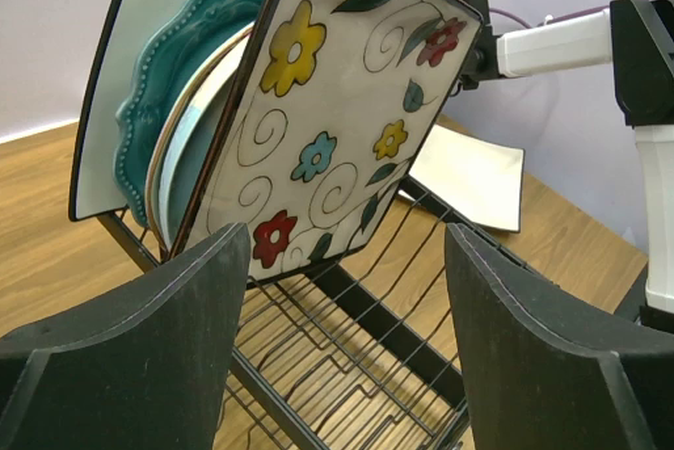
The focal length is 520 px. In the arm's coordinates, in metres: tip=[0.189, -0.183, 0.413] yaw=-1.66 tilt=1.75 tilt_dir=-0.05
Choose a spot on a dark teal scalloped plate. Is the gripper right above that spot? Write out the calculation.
Dark teal scalloped plate: pixel (199, 46)
Where the gripper would land: below the image
Offset right in the image ≈ -0.082 m
Offset up in the image ≈ 0.166 m
Image right, in the arm's axes = (cos(yaw), sin(yaw)) = (cos(-1.66), sin(-1.66)) = (-0.089, -0.996)
Image up, in the arm's axes = (-sin(yaw), cos(yaw)) = (0.996, -0.089)
Move = offset right · image right + offset up · image up = -0.082 · (-0.089, -0.996) + 0.166 · (0.996, -0.089) = (0.173, 0.067) m
Target = tip + move = (0.189, -0.183) + (0.173, 0.067) = (0.362, -0.116) m
Length of the move = √(0.173² + 0.067²) = 0.186 m
Lined up (within 0.02 m)? 0.186 ≥ 0.02, so no
